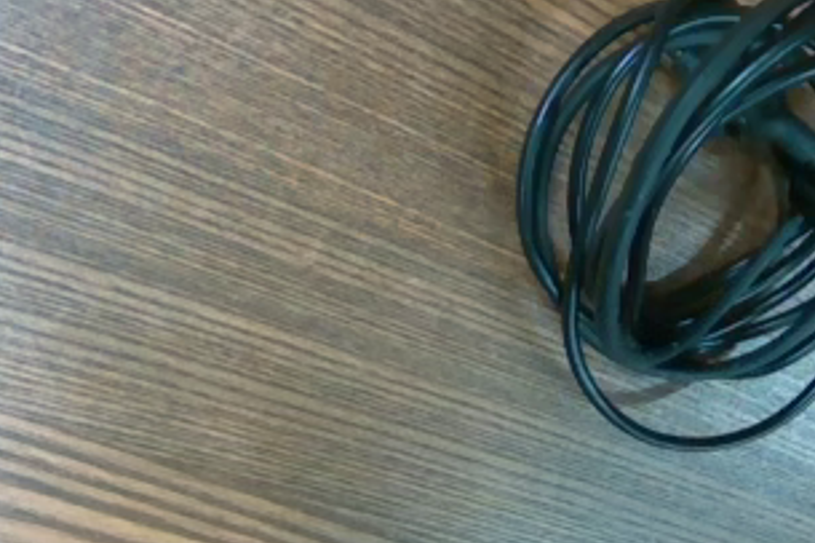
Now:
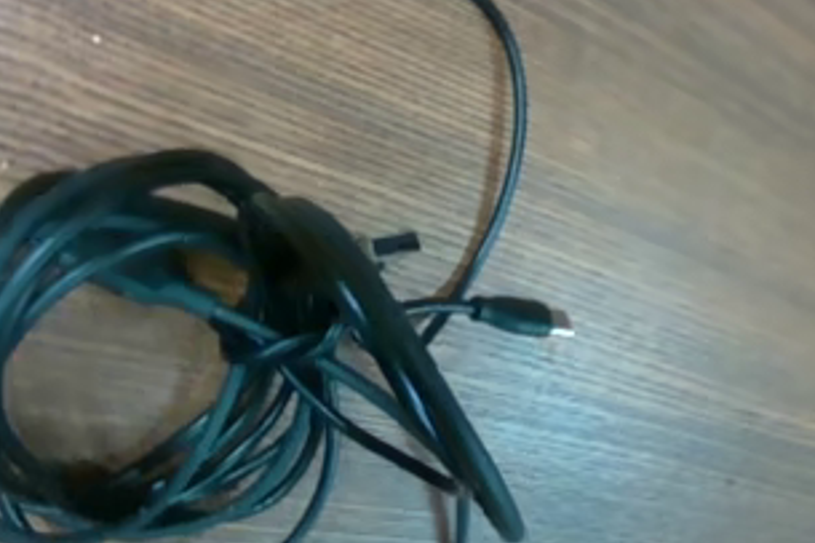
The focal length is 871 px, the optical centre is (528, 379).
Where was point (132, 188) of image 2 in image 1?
out of view
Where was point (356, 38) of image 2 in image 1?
out of view
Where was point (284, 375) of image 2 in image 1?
out of view
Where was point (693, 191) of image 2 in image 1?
out of view
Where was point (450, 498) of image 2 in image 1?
out of view
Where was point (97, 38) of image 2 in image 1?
out of view
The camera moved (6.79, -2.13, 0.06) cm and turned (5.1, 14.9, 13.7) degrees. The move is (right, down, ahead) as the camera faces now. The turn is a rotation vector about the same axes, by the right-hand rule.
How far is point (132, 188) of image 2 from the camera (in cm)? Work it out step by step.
Match in image 1: out of view, so can't triangulate
Estimated depth ≈ 14.6 cm
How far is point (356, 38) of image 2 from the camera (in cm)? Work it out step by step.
Match in image 1: out of view, so can't triangulate
Estimated depth ≈ 21.7 cm
